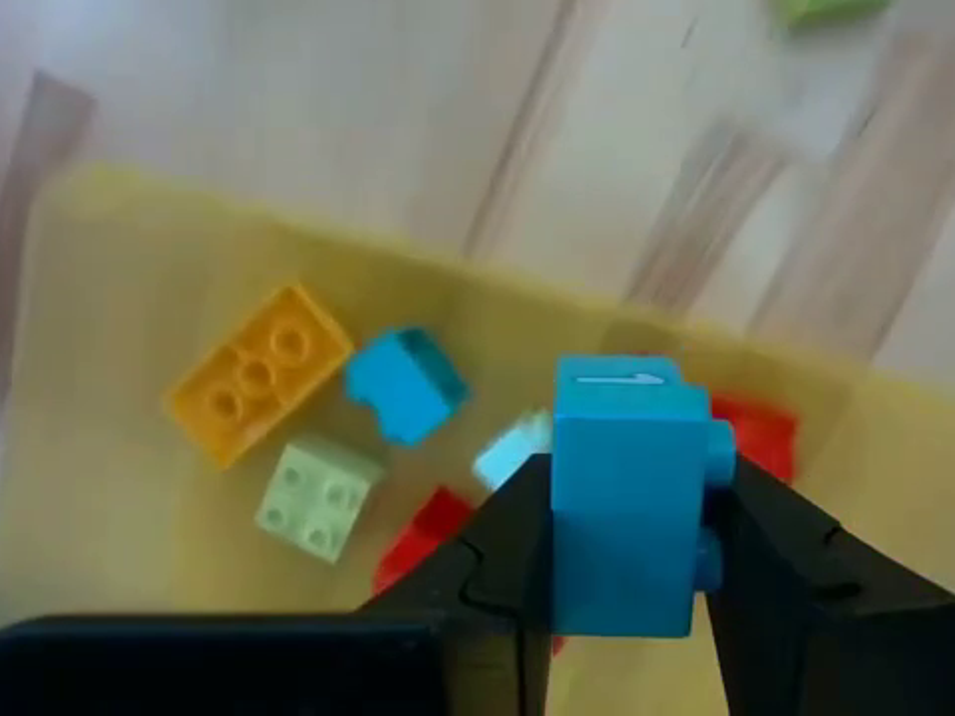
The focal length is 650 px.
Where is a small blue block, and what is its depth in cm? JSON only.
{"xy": [404, 382], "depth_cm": 19.7}
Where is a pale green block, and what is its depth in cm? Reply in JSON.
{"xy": [315, 494], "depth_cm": 21.7}
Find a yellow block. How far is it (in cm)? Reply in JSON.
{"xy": [259, 358], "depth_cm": 20.9}
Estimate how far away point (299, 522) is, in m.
0.22
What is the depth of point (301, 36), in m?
0.22
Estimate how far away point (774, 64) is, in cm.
20.8
